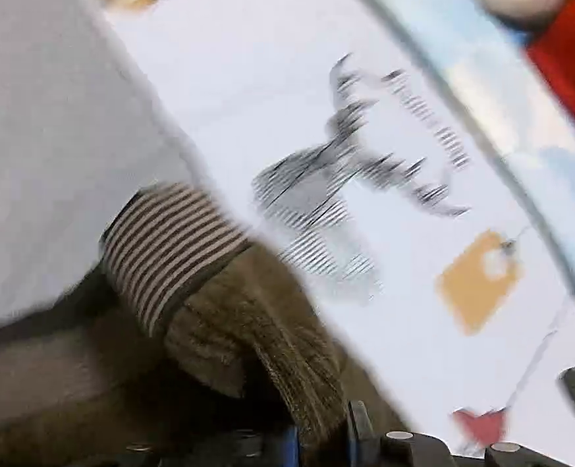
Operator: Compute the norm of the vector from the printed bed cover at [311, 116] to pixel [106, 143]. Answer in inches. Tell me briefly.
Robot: The real-world distance between the printed bed cover at [311, 116] and pixel [106, 143] is approximately 6.9 in.
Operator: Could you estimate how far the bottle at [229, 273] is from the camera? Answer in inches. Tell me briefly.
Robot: I can't spot any bottle.
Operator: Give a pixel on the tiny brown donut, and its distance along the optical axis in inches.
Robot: I'd need a view that shows the tiny brown donut, and this one doesn't.
